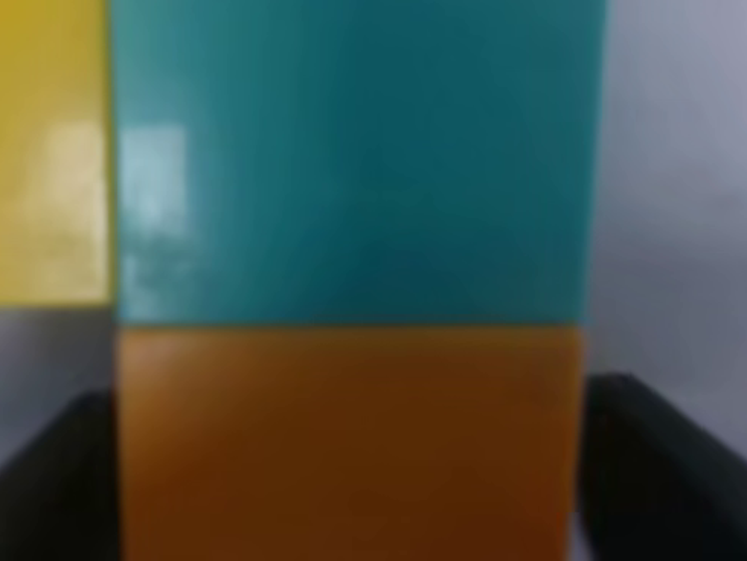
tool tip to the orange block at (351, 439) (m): 0.026
